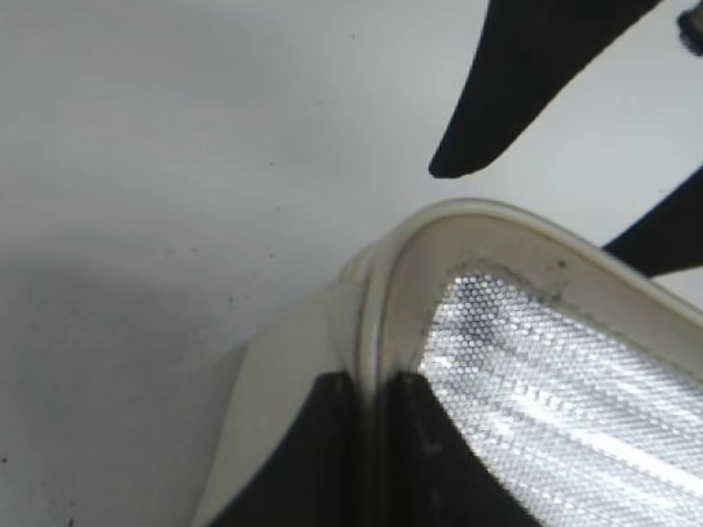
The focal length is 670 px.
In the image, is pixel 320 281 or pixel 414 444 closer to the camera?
pixel 414 444

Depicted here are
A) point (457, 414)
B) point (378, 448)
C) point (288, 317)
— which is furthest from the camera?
point (288, 317)

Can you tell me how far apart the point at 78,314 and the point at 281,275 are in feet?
0.25

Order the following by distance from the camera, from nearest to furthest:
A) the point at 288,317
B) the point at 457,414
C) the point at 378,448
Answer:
the point at 378,448, the point at 457,414, the point at 288,317

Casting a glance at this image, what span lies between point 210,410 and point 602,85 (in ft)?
0.80

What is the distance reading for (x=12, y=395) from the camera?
0.785 feet

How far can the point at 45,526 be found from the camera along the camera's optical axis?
232 millimetres

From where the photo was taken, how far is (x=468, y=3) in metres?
0.33

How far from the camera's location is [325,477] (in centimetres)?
8.6

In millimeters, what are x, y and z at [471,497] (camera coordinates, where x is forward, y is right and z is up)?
(81, 14, -28)

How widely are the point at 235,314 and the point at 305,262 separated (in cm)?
3.5

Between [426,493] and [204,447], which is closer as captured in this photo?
[426,493]

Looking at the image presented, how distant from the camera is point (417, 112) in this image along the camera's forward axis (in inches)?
12.10

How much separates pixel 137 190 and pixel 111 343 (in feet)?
0.20

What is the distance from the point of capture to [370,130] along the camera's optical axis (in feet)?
0.98

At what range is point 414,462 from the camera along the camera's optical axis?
0.09 metres

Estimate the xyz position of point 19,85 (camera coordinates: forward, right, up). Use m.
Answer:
(0.266, -0.131, 0.071)

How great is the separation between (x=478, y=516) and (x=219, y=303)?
0.20 metres

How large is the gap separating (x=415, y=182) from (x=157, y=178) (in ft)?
0.36

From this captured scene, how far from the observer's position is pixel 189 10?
0.29 metres

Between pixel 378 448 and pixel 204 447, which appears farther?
pixel 204 447

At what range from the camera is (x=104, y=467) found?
24.0 centimetres

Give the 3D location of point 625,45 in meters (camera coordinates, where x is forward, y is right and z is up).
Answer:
(0.348, 0.143, 0.113)
